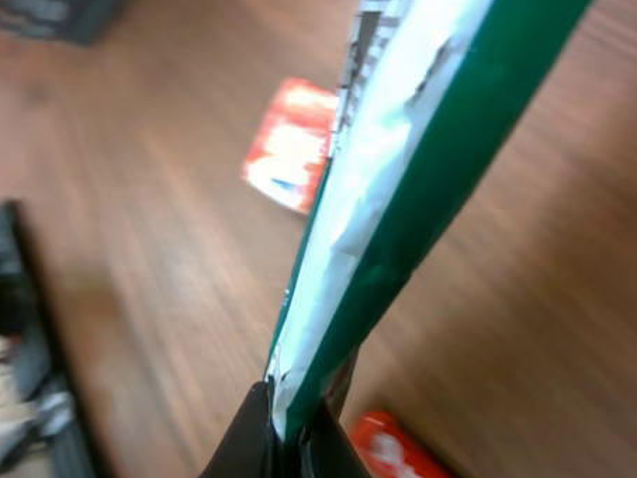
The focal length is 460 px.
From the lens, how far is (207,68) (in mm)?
379

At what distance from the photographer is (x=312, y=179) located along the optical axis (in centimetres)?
27.4

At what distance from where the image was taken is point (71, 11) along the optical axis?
1.456 ft

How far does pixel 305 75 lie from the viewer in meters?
0.321

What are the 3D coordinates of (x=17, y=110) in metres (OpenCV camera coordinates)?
(-0.401, -0.172, 0.576)

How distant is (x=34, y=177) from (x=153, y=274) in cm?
26.9

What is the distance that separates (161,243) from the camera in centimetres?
38.3

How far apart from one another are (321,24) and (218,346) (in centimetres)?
24.3

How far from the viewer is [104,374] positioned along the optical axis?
40.4 centimetres

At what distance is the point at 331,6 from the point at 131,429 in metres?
0.368

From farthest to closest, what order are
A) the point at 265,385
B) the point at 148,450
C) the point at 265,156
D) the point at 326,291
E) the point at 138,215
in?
the point at 138,215 > the point at 148,450 > the point at 265,156 > the point at 265,385 > the point at 326,291

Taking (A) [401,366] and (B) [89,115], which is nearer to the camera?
(A) [401,366]

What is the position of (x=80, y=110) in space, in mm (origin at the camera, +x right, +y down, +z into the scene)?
(-263, -143, 484)

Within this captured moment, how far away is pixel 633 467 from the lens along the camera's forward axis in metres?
0.200

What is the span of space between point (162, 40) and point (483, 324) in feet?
1.225

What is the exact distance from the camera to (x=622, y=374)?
20.6 cm

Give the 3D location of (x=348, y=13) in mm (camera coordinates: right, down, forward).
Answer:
(20, -153, 309)

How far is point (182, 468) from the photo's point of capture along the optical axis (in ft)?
1.107

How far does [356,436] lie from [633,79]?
0.746 feet

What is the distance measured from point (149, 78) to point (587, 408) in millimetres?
419

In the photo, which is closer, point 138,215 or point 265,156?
point 265,156

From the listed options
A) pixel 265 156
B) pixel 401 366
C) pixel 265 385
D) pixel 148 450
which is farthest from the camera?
pixel 148 450

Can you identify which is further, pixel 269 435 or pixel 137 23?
pixel 137 23
